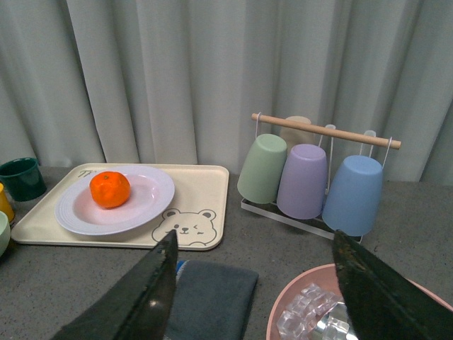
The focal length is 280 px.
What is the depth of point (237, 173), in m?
0.696
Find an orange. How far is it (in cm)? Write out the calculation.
Location: (109, 187)
Opposite edges: (90, 189), (129, 189)
Size in the image = 129 - 90 = 39 px
Actual size ≈ 7.4 cm
Distance from the camera = focal length · actual size / size in the image = 280 · 7.4 / 39 = 53.1 cm
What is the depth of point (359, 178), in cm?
39.3
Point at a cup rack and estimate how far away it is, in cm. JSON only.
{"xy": [315, 226], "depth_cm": 50.6}
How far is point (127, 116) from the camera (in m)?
0.648
